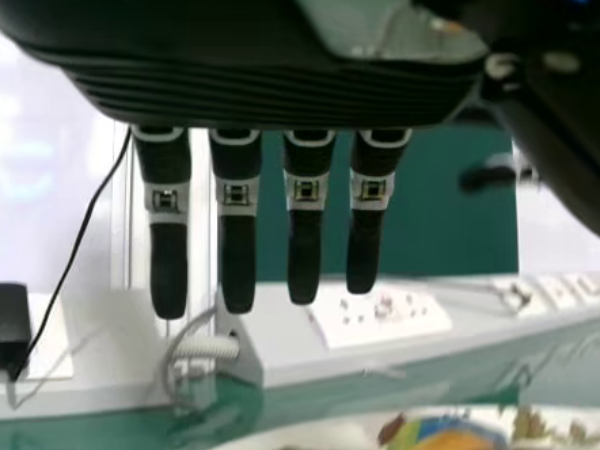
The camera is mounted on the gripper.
I want the one farther from the camera, the spot at (416,267) or the spot at (307,353). Use a full sentence.
=> Of the spot at (416,267) and the spot at (307,353), the camera is farther from the spot at (416,267).
How far does the camera sit from the spot at (277,350)? Use a full sentence.
=> Seen from the camera, the spot at (277,350) lies at a depth of 49.8 centimetres.
From where this photo was taken, how far away is the spot at (113,358)? Use a full sentence.
=> The camera sees the spot at (113,358) at a depth of 41.1 centimetres.
200 centimetres: is the spot at (538,286) farther than that from the camera?
=> No.
Okay, the spot at (411,186) versus the spot at (200,220): which one's closer to the camera? Use a full sentence.
=> Between the spot at (411,186) and the spot at (200,220), the one closer to the camera is the spot at (200,220).
How far does the spot at (307,353) sit from the spot at (411,186)? Use a full sentence.
=> In the real scene, the spot at (411,186) and the spot at (307,353) are separated by 40.3 centimetres, point to point.
